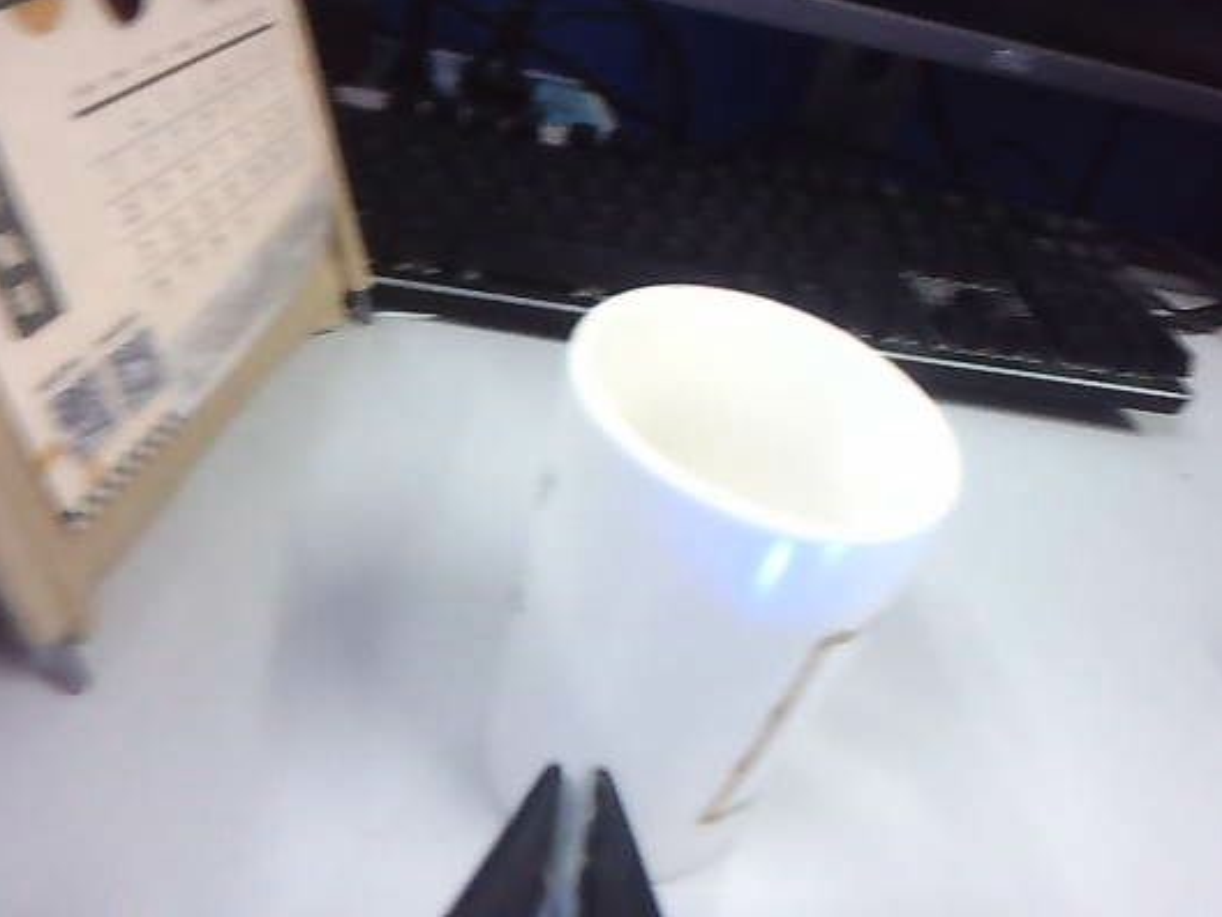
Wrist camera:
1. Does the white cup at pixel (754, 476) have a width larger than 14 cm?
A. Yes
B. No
B
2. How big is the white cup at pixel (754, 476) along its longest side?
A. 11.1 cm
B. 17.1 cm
A
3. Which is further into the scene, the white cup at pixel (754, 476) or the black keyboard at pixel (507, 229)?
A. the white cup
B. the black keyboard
B
